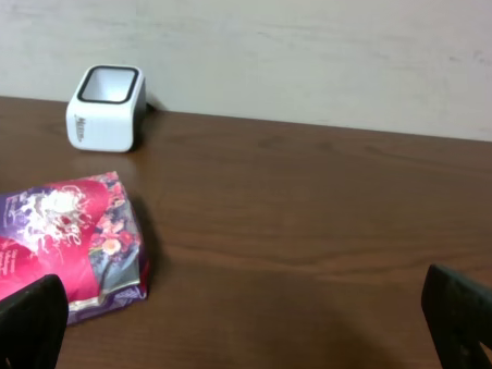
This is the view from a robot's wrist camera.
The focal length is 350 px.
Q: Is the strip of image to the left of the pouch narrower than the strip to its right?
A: yes
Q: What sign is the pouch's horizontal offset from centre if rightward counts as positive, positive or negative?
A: negative
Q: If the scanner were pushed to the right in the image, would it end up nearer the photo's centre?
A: yes
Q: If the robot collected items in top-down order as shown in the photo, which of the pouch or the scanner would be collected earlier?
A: the scanner
